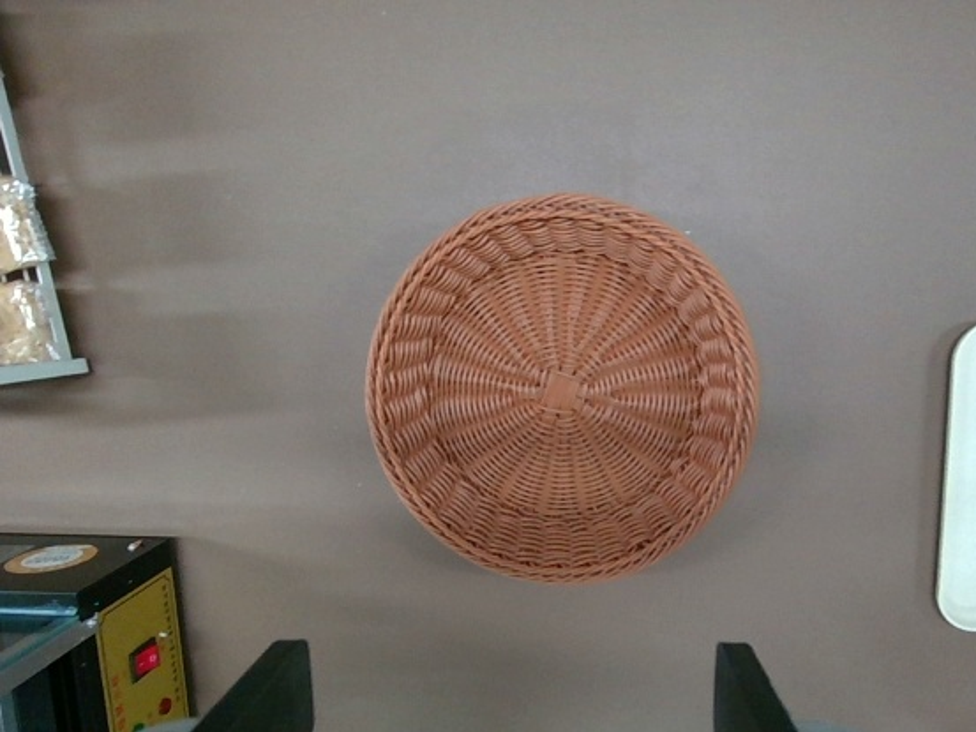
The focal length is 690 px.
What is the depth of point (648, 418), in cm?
55.4
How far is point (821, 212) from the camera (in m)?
0.530
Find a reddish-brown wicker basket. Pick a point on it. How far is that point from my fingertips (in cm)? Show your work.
Where the fingertips would meet: at (518, 651), depth: about 16.3 cm
Reddish-brown wicker basket: at (562, 387), depth: about 55.2 cm
Ahead = object depth - fingertip depth = 55.2 - 16.3 = 38.9 cm
Right of the fingertips: about 0.6 cm
Down from the fingertips: about -8.9 cm
Straight-line distance = sqrt(ahead^2 + right^2 + down^2) = sqrt(38.9^2 + 0.6^2 + (-8.9)^2) = 39.9 cm
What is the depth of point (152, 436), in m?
0.588
